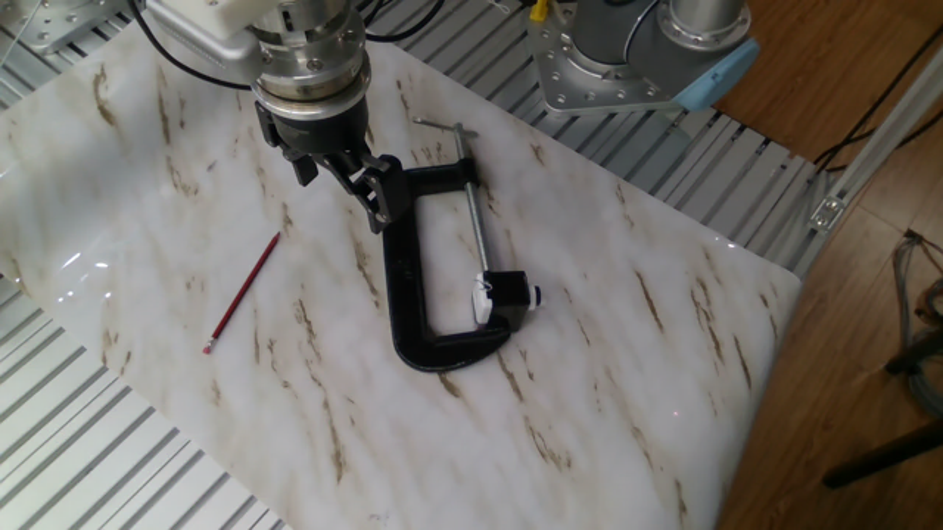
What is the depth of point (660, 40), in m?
0.863
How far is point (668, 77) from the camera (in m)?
0.891
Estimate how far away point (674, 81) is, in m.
0.888
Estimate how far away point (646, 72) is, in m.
0.923
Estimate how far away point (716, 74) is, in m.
0.847
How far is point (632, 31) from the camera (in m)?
0.904
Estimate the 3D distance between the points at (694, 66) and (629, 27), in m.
0.109
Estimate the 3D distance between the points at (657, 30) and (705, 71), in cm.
7.9
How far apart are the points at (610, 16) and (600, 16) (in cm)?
1.6
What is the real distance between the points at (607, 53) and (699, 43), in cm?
17.3
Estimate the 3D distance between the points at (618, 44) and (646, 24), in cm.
5.1
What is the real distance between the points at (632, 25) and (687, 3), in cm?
11.5
